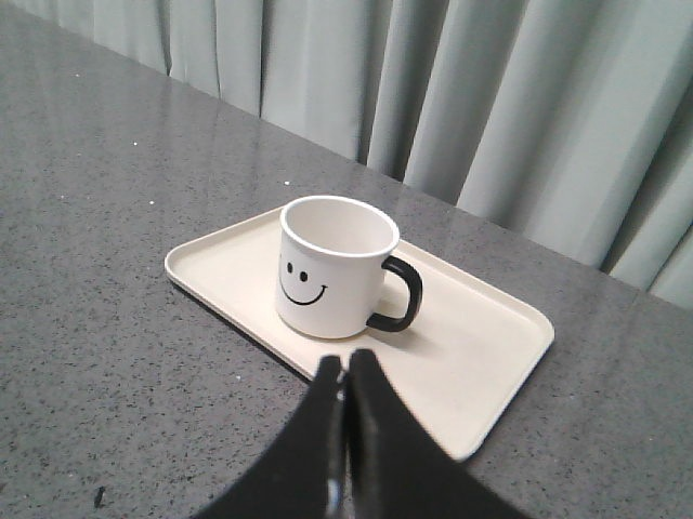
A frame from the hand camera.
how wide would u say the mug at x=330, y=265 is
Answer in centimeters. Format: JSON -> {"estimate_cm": 10}
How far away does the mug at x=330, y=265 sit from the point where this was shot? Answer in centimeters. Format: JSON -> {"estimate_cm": 38}
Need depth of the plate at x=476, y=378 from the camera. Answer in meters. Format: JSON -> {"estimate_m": 0.42}
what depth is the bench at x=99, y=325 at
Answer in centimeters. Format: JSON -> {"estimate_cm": 40}
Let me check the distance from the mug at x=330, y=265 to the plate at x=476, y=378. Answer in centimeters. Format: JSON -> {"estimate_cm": 15}
